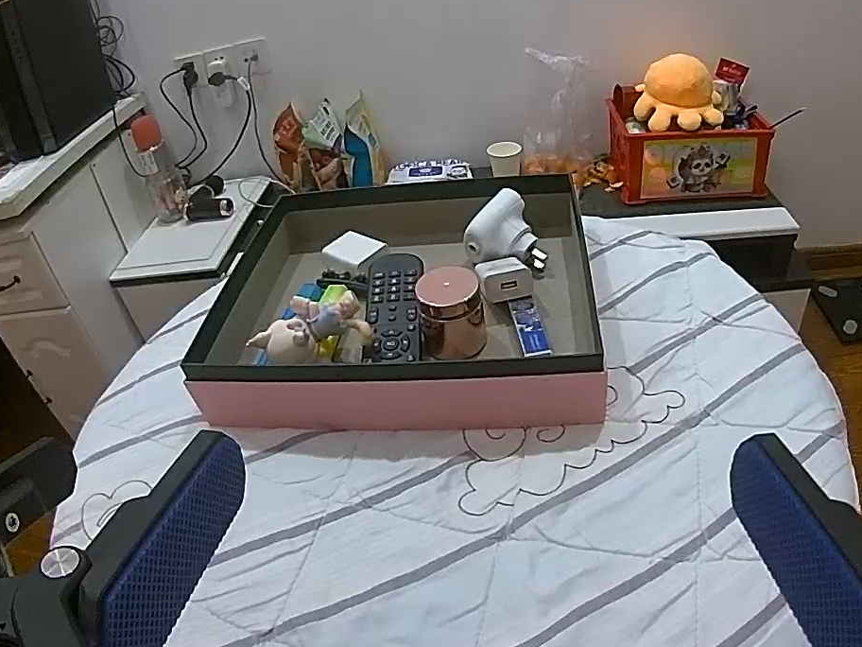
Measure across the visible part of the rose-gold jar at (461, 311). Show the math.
Real size ≈ 4.4 cm
Edge pixels: (421, 316), (484, 309)
Size in pixels = √((484 − 421)² + (316 − 309)²) = 63 px
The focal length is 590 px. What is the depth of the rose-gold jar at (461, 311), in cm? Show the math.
Distance = focal length × real size ÷ size in pixels = 590 × 4.4 ÷ 63 = 41.2 cm
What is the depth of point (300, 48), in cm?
122.3
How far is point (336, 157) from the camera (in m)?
1.249
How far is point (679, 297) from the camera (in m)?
0.447
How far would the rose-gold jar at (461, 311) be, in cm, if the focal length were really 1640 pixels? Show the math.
Distance = focal length × real size ÷ size in pixels = 1640 × 4.4 ÷ 63 = 114.5 cm
